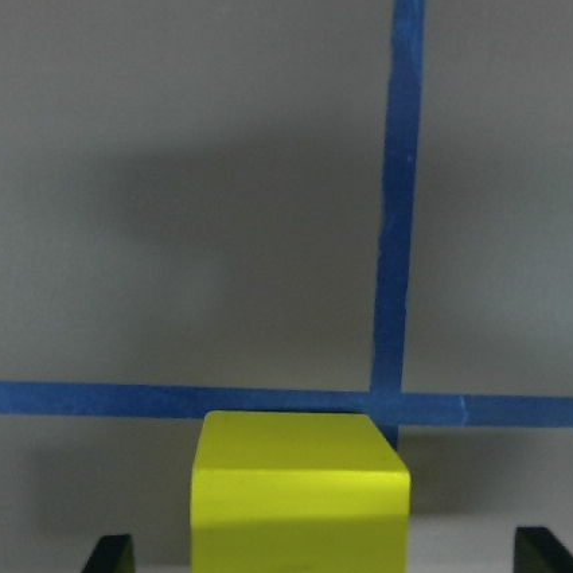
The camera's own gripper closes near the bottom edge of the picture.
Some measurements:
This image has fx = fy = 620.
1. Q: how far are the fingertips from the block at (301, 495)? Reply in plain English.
The block at (301, 495) is located 2.7 centimetres from the end effector's fingertips.
